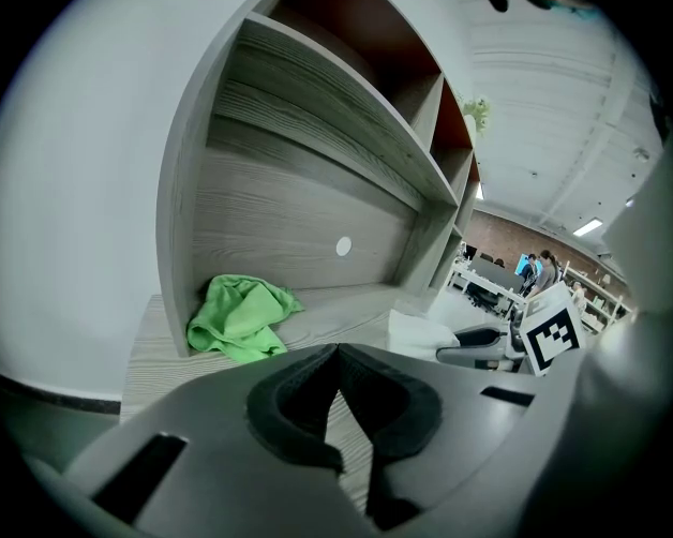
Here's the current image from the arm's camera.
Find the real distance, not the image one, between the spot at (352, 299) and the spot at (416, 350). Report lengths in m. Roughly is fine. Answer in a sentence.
As the crow flies, the spot at (352, 299) to the spot at (416, 350) is 0.20 m.
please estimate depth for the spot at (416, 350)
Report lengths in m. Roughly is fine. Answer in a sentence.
The z-distance from the camera to the spot at (416, 350) is 0.21 m.
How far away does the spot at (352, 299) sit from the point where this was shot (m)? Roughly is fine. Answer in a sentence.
By my estimate, the spot at (352, 299) is 0.39 m from the camera.
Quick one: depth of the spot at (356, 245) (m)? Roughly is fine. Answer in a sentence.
In camera coordinates, the spot at (356, 245) has a depth of 0.41 m.
